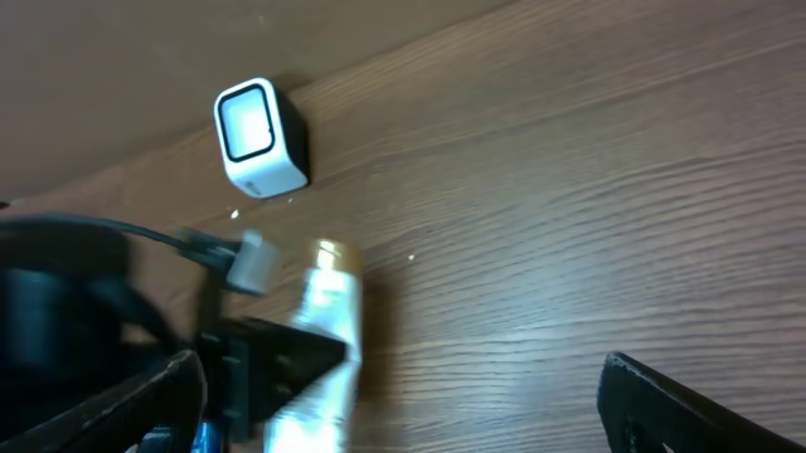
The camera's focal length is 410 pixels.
Suppose the white barcode scanner seen at (258, 120) and a cup placed at the exact middle of the image trade positions. Which way does the cup travel, right or left? Answer in JSON.

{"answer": "left"}

Calling sorted(objects, key=lambda o: o.y) on pixel coordinates with y pointing down, which is last, the white tube seen at (309, 427) or the white barcode scanner seen at (258, 120)? Answer in JSON.

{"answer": "the white tube"}

